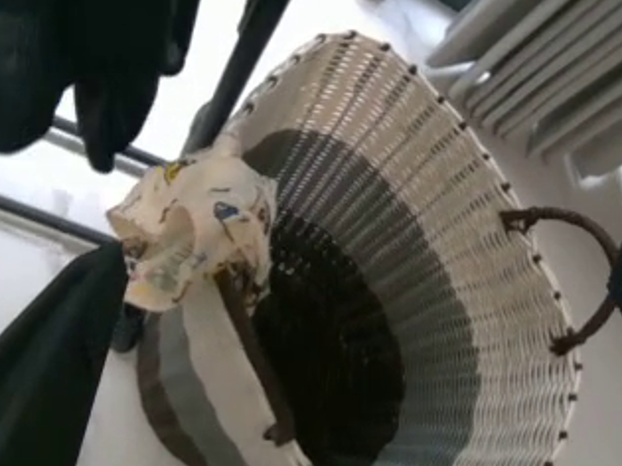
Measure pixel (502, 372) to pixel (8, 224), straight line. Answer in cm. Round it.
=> Approximately 64 cm
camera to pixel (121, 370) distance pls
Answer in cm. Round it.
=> Approximately 85 cm
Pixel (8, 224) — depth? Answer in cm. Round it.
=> Approximately 83 cm
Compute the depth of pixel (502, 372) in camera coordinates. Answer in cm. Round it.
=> Approximately 67 cm
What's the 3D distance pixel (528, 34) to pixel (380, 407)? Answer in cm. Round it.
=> Approximately 65 cm
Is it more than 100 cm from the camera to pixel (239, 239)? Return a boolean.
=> False
